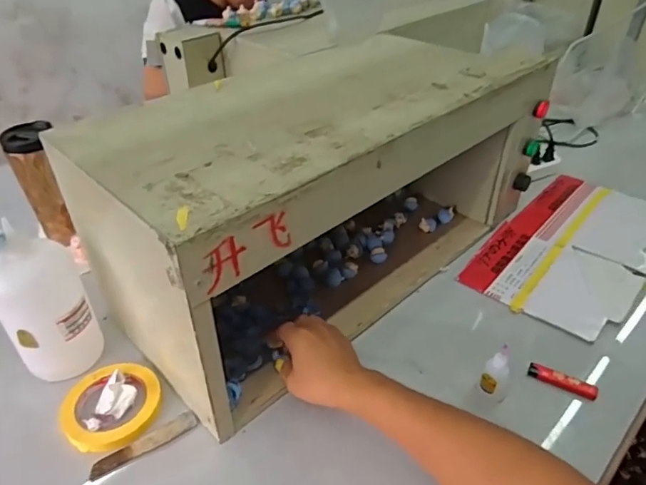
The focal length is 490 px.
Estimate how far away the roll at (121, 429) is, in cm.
57.7
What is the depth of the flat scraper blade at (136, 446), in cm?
54.4
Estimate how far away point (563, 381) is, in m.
0.596
